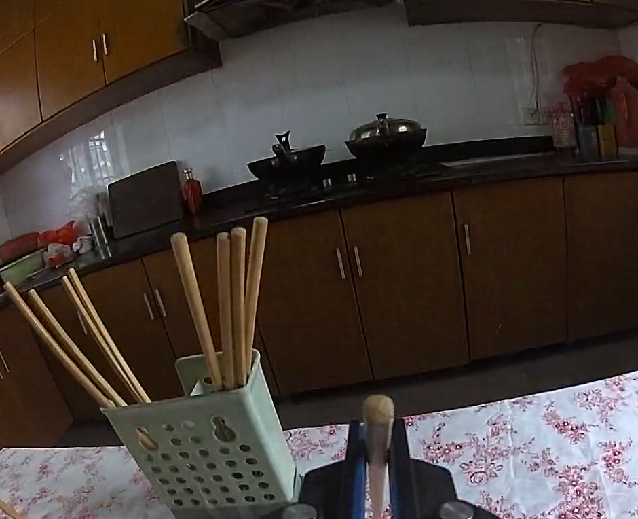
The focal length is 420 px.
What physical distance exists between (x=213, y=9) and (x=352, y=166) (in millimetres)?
887

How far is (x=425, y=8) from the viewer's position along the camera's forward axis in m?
1.446

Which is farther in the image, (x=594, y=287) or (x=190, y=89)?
(x=190, y=89)

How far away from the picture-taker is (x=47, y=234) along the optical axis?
1955 mm

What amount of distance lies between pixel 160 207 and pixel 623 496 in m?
2.027

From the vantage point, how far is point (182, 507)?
0.311 meters

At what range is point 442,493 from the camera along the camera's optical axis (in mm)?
79

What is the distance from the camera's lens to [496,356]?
1.548 meters

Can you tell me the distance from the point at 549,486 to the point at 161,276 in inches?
56.75

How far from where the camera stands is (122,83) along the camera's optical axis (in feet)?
5.135

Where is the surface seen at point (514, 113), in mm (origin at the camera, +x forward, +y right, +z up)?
(1726, 875, 722)

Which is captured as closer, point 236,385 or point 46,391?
point 236,385

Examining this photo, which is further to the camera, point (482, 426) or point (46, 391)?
point (46, 391)

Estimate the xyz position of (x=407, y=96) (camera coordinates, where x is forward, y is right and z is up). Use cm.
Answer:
(177.1, 37.4, 75.0)

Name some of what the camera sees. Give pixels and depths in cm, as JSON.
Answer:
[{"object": "green holder", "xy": [216, 452], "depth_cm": 28.6}]

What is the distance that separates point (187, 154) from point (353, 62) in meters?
0.879

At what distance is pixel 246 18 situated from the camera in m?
1.556

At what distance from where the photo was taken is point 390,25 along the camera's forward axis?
1.699m
